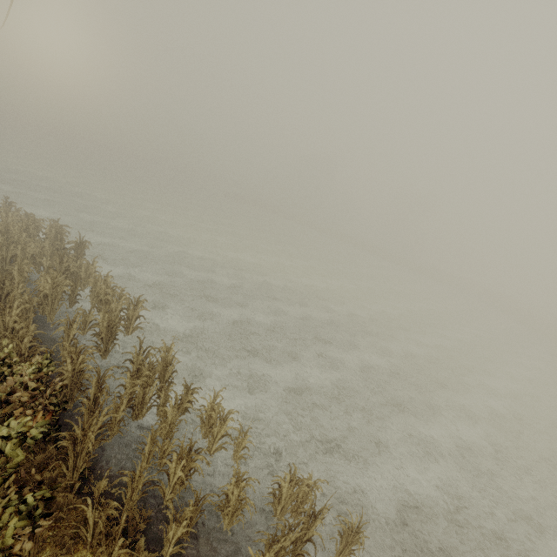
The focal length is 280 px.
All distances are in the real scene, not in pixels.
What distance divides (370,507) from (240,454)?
406cm

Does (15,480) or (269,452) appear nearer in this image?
(15,480)

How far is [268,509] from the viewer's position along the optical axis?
705cm

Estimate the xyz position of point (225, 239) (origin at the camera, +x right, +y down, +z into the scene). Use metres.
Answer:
(-5.99, -4.40, 31.67)

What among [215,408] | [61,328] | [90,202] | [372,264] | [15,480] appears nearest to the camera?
[15,480]

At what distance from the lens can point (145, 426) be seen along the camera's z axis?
8.00 m

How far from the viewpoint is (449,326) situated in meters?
28.1

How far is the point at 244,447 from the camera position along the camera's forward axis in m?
7.59

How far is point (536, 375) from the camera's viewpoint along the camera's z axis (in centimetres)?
2320

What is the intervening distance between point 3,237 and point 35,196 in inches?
591

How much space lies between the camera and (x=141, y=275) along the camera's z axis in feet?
54.1

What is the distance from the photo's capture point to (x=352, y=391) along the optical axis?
12.8 metres

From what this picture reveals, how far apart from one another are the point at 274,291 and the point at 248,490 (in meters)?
14.5

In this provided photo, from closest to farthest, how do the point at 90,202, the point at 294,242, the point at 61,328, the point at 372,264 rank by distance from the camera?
1. the point at 61,328
2. the point at 90,202
3. the point at 294,242
4. the point at 372,264

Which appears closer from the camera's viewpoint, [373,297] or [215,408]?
[215,408]

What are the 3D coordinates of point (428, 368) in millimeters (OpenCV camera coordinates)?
(9484, 5690, 17594)

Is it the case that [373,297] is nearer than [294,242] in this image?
Yes

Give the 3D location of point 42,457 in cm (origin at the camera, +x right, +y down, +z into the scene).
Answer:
(-507, 384, 598)

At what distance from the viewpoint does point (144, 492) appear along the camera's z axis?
646 cm

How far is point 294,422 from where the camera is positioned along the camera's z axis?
9977 millimetres

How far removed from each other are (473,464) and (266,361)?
9109 millimetres
